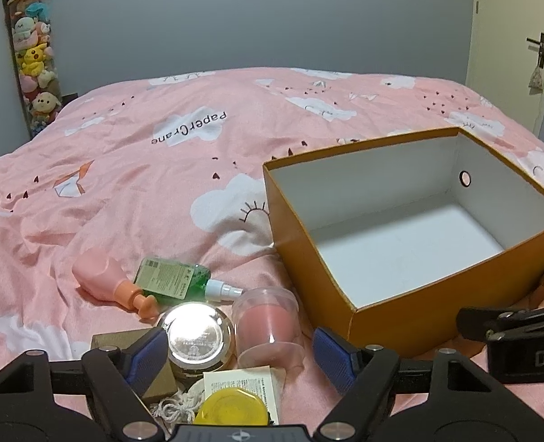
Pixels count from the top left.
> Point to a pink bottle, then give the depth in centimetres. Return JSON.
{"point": [104, 281], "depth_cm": 31.2}
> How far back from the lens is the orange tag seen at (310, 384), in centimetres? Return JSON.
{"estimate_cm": null}
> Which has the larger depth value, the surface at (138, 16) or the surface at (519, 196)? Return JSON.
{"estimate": "surface at (138, 16)"}
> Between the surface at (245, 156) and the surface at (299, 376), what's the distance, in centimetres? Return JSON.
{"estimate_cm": 44.8}
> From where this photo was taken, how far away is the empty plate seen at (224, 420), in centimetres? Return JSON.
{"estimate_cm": null}
